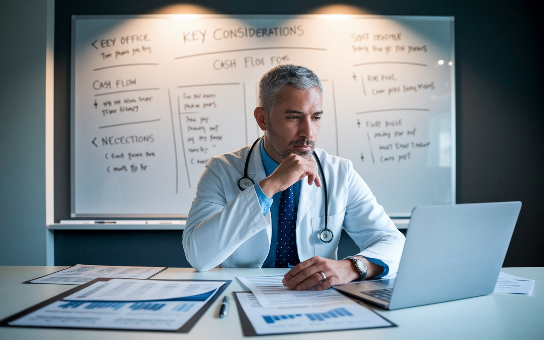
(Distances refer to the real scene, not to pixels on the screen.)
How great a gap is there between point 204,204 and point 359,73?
1.79m

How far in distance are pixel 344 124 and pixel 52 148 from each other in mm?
2251

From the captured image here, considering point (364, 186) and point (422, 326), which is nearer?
point (422, 326)

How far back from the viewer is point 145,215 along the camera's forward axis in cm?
256

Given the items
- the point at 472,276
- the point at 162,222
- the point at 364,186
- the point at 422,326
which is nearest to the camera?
the point at 422,326

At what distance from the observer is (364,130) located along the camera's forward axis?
8.48ft

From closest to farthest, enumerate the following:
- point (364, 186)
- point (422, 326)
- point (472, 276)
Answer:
1. point (422, 326)
2. point (472, 276)
3. point (364, 186)

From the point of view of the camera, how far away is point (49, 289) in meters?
0.93

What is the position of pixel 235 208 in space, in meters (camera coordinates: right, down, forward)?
(-0.13, 0.14, 1.18)

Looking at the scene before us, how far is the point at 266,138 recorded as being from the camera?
5.24 feet

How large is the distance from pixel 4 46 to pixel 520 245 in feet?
14.0

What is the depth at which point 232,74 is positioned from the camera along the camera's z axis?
257cm

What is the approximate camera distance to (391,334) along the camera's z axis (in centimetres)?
63

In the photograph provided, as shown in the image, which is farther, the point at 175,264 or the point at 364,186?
the point at 175,264

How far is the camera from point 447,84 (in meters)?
2.61

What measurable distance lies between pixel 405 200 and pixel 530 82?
1.38 m

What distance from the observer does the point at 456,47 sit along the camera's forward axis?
8.70 ft

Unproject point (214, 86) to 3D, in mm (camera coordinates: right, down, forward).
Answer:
(-438, -637, 2570)

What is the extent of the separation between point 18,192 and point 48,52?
1078 mm

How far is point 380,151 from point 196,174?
1433 mm

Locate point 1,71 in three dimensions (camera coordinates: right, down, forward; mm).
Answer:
(-2025, -738, 2514)

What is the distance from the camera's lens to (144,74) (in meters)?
2.57
